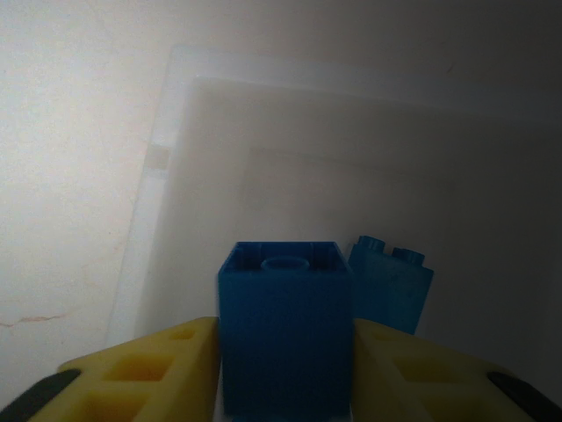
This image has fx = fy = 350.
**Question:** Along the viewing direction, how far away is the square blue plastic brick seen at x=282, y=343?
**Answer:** 81mm

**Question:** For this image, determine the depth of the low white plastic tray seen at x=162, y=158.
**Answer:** 101mm

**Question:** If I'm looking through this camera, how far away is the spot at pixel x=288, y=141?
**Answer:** 146mm

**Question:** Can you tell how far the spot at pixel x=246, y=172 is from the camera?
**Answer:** 175mm

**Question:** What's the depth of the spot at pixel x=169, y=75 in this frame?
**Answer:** 102mm

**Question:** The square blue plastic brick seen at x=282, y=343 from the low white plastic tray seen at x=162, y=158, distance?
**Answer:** 62mm

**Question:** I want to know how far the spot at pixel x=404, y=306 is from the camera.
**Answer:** 130mm

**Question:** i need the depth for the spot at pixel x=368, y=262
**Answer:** 133mm

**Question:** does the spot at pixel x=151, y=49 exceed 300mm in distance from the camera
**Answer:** no

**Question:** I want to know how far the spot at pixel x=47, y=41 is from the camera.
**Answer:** 200mm

